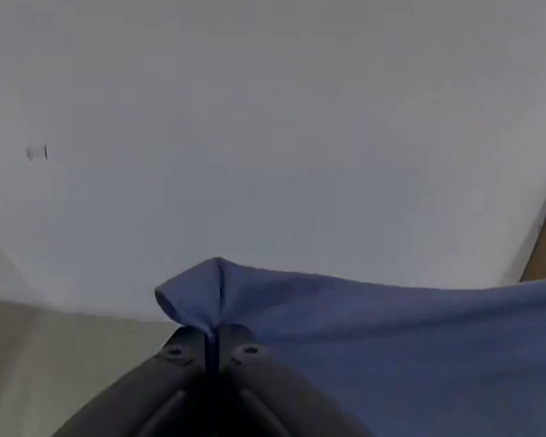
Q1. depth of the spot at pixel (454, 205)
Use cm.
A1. 86.3 cm

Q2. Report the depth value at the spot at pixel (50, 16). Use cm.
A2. 57.7 cm

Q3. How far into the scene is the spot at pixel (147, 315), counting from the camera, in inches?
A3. 35.0 in

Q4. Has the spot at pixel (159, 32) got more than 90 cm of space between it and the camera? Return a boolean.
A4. False

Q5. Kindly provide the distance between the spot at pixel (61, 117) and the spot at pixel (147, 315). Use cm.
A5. 49.6 cm

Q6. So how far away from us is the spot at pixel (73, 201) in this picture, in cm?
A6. 74.3 cm

